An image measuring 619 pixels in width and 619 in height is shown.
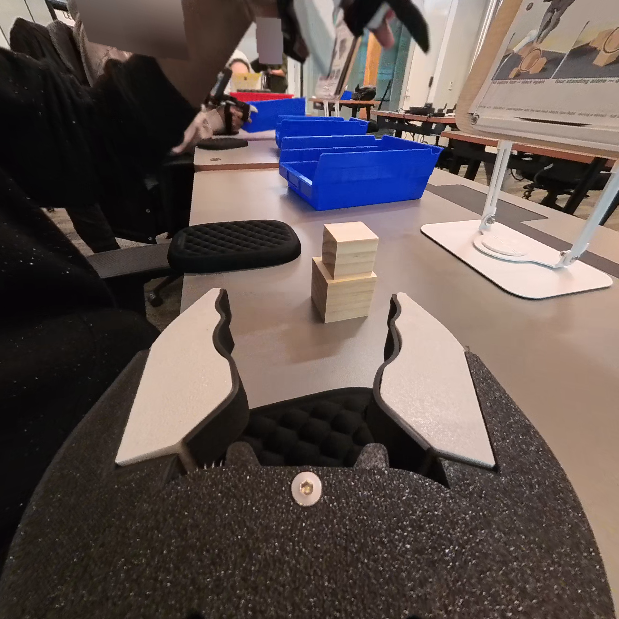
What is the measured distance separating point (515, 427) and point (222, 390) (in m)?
0.077

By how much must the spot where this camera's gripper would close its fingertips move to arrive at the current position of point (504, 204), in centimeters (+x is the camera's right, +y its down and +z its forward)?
(44.0, -22.8, 44.3)

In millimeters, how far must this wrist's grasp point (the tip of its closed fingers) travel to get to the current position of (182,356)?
76

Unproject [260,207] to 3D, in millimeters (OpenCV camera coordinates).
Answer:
(-99, -208, 532)

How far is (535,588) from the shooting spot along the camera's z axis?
0.039 m

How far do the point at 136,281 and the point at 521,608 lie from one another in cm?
50.4

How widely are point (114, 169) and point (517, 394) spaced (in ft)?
1.649

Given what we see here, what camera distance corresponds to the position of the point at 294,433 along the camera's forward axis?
0.165 m

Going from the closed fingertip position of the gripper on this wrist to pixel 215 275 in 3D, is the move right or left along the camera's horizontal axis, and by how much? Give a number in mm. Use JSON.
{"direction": "left", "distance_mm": 121}

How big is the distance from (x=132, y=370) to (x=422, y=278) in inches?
13.32

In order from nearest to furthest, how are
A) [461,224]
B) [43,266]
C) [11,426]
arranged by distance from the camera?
[11,426] → [43,266] → [461,224]

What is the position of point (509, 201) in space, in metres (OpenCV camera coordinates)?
(0.467, -0.251, 0.607)

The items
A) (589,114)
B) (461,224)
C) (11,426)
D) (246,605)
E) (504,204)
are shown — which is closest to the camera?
(246,605)

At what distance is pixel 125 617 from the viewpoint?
0.118ft

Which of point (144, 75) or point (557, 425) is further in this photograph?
point (144, 75)

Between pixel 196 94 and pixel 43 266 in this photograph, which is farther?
pixel 196 94

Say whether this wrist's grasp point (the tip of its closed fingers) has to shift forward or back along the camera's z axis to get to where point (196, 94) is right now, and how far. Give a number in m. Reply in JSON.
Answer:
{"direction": "forward", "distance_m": 0.164}

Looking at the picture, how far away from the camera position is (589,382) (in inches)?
8.72

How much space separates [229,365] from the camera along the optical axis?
0.081 metres

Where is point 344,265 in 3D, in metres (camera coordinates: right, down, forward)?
(0.032, -0.040, 0.235)

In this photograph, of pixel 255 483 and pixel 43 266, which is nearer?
pixel 255 483

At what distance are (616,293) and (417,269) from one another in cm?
24.0

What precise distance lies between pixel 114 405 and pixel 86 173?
0.384 metres

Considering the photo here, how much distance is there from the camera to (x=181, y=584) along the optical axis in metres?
0.039

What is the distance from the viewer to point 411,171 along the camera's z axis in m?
0.541

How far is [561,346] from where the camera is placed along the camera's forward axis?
9.99 inches

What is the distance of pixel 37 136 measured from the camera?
0.901 feet
